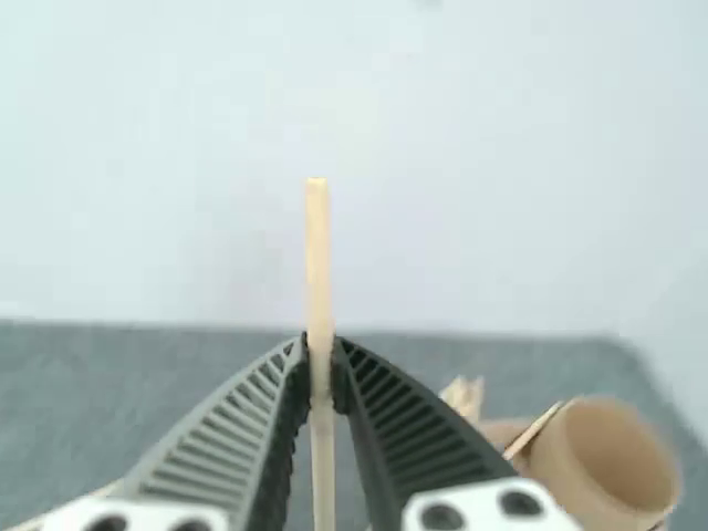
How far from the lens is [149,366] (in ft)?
1.480

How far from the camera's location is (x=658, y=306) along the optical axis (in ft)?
2.259

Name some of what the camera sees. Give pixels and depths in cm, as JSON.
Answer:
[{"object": "pale wooden chopstick", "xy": [318, 253], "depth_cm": 12.9}]

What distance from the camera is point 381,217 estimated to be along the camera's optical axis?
19.49 inches

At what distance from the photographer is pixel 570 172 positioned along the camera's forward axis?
0.514m

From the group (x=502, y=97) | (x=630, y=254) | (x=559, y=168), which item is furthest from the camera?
(x=630, y=254)

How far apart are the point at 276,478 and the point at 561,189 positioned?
50.8 cm

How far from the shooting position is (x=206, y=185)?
17.11 inches

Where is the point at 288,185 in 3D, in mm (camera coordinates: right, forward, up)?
(-57, 452, 73)

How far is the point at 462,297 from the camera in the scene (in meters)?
0.591

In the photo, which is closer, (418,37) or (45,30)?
(45,30)

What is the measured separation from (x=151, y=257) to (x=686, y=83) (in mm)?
533

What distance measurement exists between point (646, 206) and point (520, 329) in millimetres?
206

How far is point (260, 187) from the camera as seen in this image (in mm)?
447

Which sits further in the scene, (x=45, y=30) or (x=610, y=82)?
(x=610, y=82)

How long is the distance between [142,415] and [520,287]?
1.422 feet

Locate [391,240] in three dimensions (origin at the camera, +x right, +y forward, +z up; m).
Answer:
(0.042, 0.515, 0.027)

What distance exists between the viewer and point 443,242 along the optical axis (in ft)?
1.751
